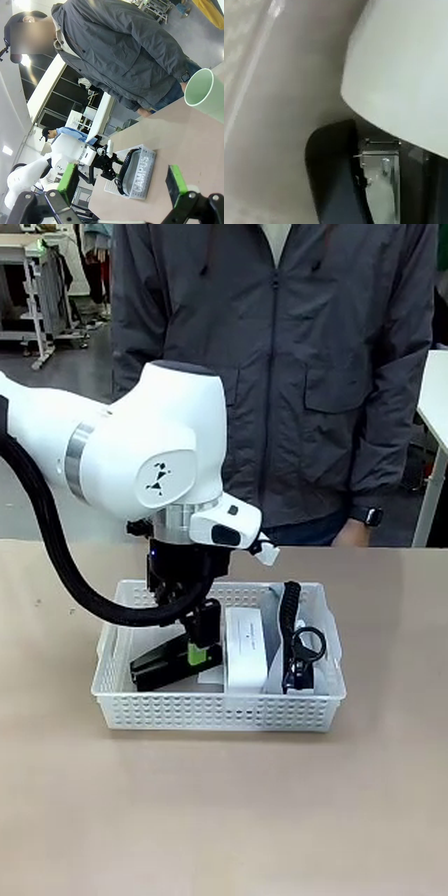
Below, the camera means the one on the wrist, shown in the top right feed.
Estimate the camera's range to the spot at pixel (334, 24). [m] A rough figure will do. approx. 0.16 meters
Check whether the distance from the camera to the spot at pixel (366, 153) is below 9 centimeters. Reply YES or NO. NO
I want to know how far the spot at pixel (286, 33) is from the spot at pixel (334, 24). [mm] approx. 19 millimeters
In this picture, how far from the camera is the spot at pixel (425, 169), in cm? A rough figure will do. approx. 15 centimeters
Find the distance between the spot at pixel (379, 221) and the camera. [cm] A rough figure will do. approx. 15 centimeters
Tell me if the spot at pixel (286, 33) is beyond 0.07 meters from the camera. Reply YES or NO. YES
